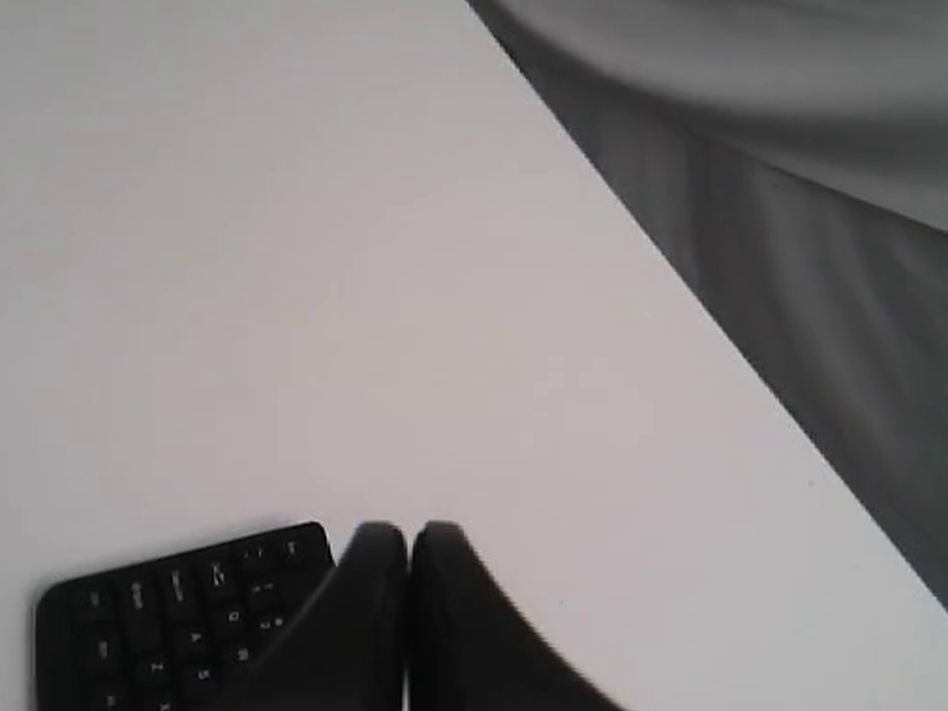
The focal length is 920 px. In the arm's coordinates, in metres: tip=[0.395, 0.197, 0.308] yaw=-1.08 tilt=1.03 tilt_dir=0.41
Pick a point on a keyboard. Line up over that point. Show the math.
Keyboard: pixel (141, 642)
Spot straight below the gripper: below the image
Gap right in the image ~ -0.070 m
Gap up in the image ~ 0.119 m
Image right, in the arm's axes = (cos(yaw), sin(yaw)) = (cos(-1.08), sin(-1.08)) = (0.471, -0.882)
Image up, in the arm's axes = (-sin(yaw), cos(yaw)) = (0.882, 0.471)
Move = gap right * image right + gap up * image up = -0.070 * (0.471, -0.882) + 0.119 * (0.882, 0.471) = (0.072, 0.118) m
Target = tip + move = (0.395, 0.197) + (0.072, 0.118) = (0.467, 0.315) m
Distance to move = sqrt(0.072**2 + 0.118**2) = 0.138 m
Already lined up (within 0.02 m)? 0.138 >= 0.02, so no
